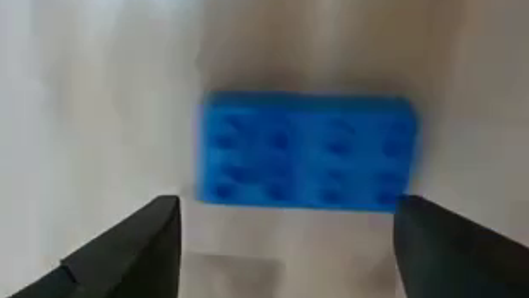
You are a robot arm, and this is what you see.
What width must the gripper clear to close on the small blue brick at (309, 153)? Reply in plain English.
3.5 cm
Roughly how long would you say the small blue brick at (309, 153) is? Reply in plain English.
6.5 cm.
Along the viewing direction, how far away is the small blue brick at (309, 153)? Reply in plain English.
Around 16.5 cm.
